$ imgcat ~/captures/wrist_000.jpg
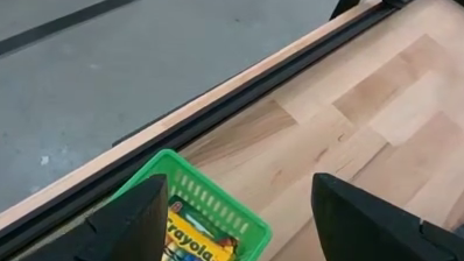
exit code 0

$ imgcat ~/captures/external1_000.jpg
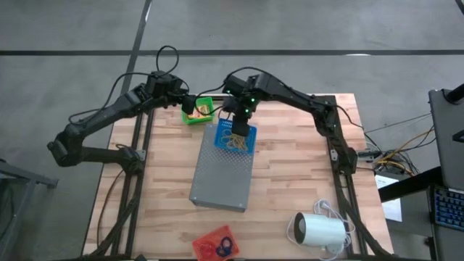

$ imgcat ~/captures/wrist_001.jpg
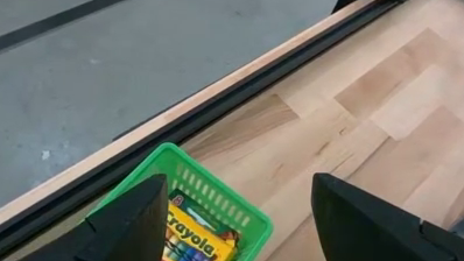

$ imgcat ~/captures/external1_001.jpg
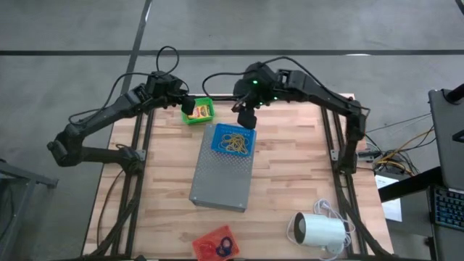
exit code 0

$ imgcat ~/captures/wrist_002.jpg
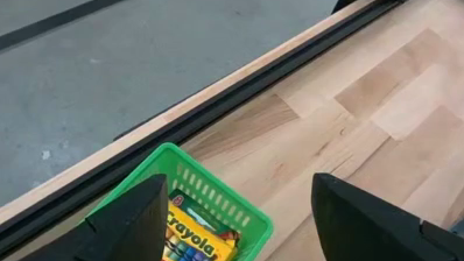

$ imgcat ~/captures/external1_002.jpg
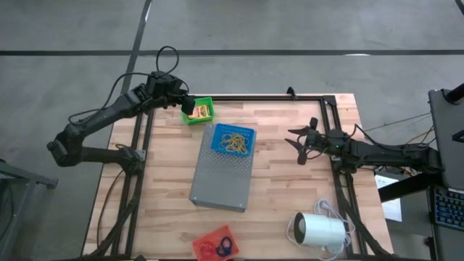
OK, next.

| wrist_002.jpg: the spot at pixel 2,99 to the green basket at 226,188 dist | 1317 millimetres. |
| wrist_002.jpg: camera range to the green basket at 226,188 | 303 millimetres. |
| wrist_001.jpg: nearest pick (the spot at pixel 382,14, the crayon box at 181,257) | The crayon box at 181,257. |
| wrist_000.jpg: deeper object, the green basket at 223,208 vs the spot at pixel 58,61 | The spot at pixel 58,61. |
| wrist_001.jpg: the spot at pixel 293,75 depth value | 456 millimetres. |
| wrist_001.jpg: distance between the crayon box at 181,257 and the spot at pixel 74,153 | 1077 millimetres. |
